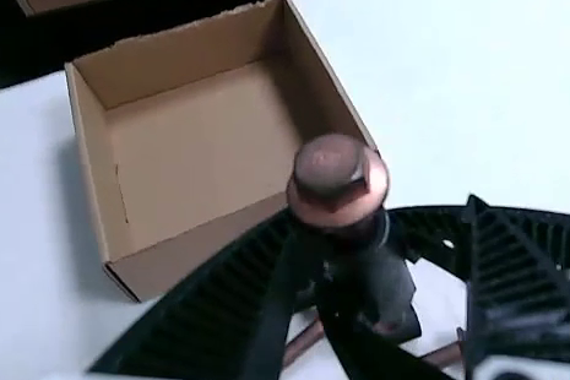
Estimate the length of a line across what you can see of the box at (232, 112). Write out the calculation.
True size ~ 15.9 cm
Edges: (88, 193), (327, 60)
Size in pixels = sqrt((327 - 88)**2 + (193 - 60)**2) = 274 px
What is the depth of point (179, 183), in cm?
36.1
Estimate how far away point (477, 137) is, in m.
0.377
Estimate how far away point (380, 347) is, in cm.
12.7
